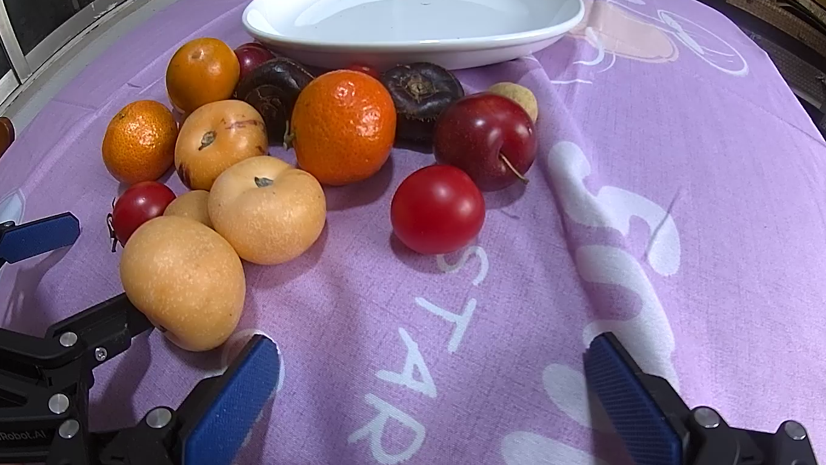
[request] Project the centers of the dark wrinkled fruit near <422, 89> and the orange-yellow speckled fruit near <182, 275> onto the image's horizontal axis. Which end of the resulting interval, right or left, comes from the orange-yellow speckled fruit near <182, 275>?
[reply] left
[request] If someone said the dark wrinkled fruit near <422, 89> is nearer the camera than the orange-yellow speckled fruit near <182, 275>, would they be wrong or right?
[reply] wrong
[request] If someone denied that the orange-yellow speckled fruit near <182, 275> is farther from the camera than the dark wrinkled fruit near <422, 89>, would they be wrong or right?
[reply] right
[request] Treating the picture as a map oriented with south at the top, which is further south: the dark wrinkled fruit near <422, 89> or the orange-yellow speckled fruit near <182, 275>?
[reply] the dark wrinkled fruit
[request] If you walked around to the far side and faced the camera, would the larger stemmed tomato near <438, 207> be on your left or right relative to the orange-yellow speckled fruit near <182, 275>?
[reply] left
